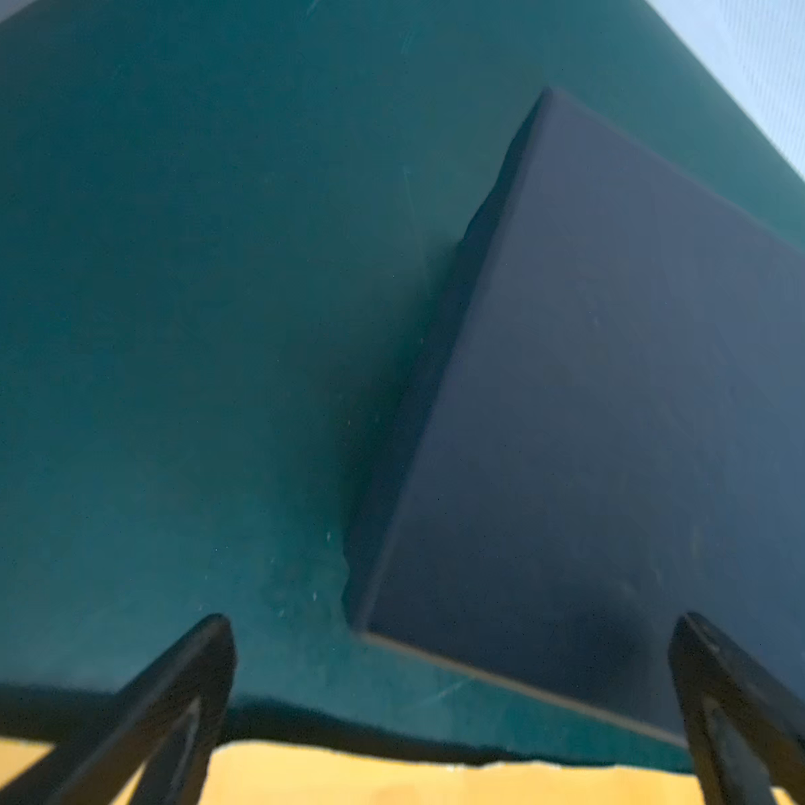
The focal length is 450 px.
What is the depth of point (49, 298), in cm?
14.1
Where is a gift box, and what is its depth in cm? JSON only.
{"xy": [650, 431], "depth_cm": 10.8}
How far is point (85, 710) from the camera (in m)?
0.128
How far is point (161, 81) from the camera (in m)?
0.162
